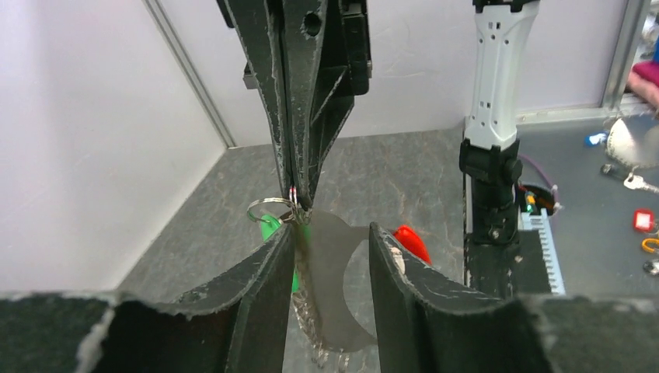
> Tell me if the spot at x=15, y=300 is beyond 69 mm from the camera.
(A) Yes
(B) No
B
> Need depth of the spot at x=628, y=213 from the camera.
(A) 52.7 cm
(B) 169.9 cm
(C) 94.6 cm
A
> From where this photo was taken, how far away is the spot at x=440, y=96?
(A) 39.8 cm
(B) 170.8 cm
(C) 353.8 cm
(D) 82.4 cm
D
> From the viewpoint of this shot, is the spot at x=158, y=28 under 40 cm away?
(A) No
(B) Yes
A
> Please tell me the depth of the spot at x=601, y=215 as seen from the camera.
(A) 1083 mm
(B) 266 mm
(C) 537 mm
C
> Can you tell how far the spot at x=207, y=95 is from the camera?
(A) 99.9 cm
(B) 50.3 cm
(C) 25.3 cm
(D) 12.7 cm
A
